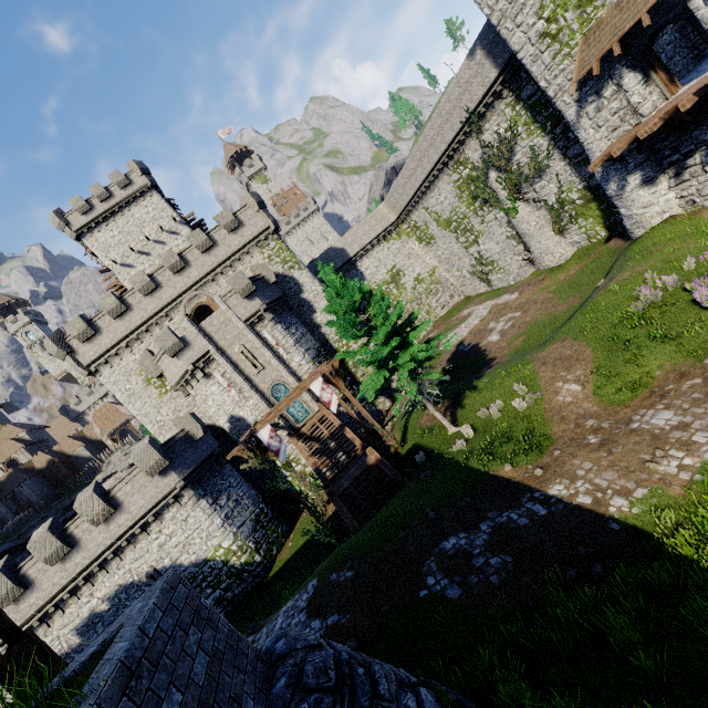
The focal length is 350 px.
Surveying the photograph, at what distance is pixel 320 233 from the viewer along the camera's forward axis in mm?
78625

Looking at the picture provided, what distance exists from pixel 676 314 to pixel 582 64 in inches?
520

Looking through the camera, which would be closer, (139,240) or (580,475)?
(580,475)

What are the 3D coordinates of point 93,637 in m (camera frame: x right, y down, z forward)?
(-15.73, 17.13, 21.38)

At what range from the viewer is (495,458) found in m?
14.1

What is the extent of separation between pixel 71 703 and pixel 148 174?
50305 millimetres

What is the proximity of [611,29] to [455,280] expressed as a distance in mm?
29344

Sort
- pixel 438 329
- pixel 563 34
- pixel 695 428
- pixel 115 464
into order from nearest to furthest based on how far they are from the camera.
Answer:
1. pixel 695 428
2. pixel 563 34
3. pixel 438 329
4. pixel 115 464

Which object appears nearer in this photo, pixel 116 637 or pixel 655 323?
pixel 116 637

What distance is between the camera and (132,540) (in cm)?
2222

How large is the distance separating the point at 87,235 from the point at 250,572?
39.6 meters

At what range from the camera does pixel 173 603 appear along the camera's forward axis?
428cm

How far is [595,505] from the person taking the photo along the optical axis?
32.3ft

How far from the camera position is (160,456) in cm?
2194

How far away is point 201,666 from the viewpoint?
12.8 feet

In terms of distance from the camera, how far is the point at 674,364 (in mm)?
12352

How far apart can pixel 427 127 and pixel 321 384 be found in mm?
25628

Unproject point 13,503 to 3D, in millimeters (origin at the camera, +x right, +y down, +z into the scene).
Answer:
(-52281, 23038, 54406)

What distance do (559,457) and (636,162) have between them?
17421 millimetres

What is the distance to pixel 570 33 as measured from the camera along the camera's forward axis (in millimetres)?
17359

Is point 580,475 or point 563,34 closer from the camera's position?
point 580,475

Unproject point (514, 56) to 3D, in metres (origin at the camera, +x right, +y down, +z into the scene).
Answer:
(10.11, -18.66, 22.23)

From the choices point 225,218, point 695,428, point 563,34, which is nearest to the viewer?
point 695,428
